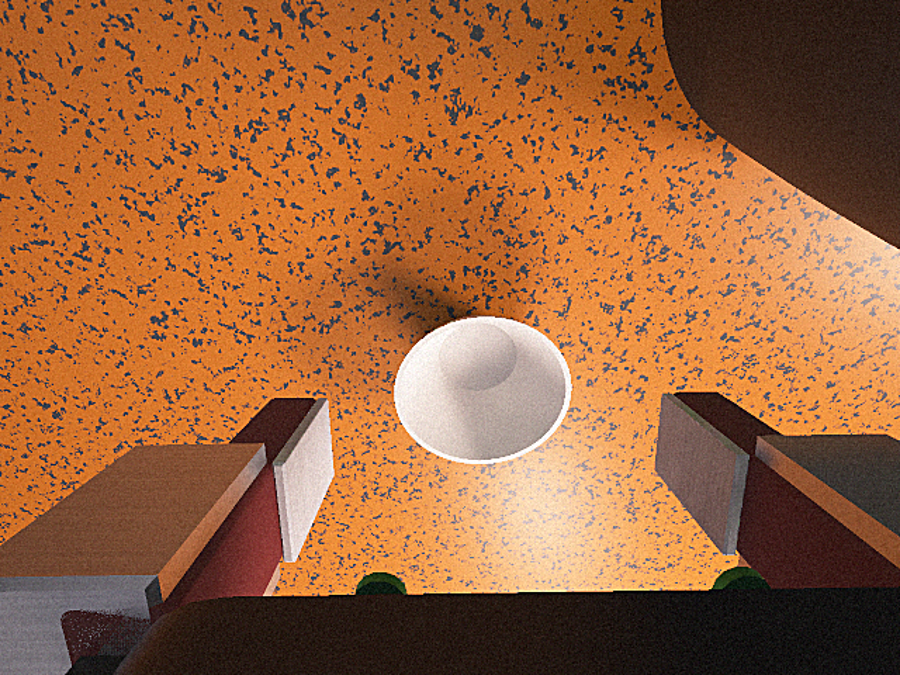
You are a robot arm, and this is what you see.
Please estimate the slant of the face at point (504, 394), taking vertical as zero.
Roughly 30 deg

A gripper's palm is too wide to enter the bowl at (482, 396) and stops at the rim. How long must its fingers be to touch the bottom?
Roughly 3.5 cm

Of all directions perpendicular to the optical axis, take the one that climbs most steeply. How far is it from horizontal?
Roughly 28 deg

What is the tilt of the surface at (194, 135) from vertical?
Roughly 90 deg

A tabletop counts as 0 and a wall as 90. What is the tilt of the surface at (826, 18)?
Roughly 83 deg

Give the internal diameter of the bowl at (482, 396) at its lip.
Roughly 7.5 cm

